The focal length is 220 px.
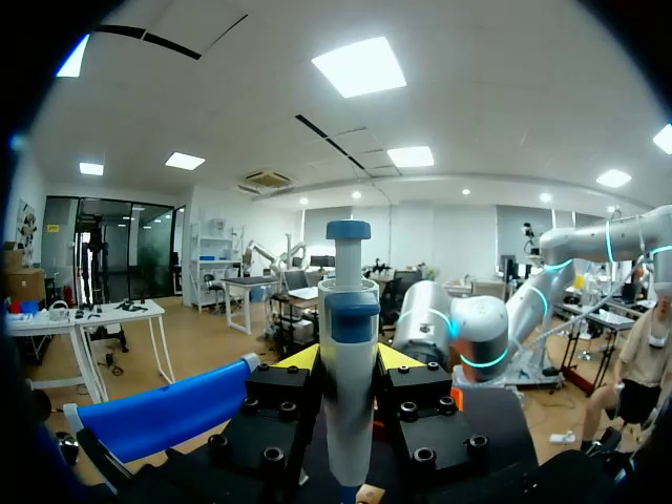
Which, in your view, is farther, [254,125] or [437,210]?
[437,210]

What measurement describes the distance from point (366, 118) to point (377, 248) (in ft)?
12.232

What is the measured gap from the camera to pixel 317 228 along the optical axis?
6224 millimetres

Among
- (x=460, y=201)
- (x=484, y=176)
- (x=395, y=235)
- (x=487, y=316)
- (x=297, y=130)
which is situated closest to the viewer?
(x=487, y=316)

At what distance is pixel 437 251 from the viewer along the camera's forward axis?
4.863 meters

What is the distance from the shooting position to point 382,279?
4.049 m

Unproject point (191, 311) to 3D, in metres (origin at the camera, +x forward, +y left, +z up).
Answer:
(3.518, 3.030, -0.949)

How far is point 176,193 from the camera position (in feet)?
13.824

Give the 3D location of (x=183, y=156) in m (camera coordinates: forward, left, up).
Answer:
(2.379, 2.441, 1.580)

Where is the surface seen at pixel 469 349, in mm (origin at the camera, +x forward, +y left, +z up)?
(314, -207, -145)

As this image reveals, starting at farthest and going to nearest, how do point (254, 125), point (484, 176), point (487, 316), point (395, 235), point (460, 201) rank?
point (395, 235) > point (460, 201) > point (484, 176) > point (254, 125) > point (487, 316)

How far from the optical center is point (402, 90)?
4.886ft

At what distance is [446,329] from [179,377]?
7.504ft

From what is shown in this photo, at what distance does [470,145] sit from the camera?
222.9 cm

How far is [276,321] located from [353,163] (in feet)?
8.602

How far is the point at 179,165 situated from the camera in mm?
2617

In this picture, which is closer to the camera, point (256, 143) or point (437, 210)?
point (256, 143)

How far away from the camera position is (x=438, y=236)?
485.4 cm

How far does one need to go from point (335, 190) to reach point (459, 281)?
301.6 centimetres

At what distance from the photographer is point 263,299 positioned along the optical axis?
4.971m

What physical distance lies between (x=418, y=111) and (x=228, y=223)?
14.671 ft

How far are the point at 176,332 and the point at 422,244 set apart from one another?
5152mm

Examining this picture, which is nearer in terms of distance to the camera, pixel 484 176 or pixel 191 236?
pixel 484 176
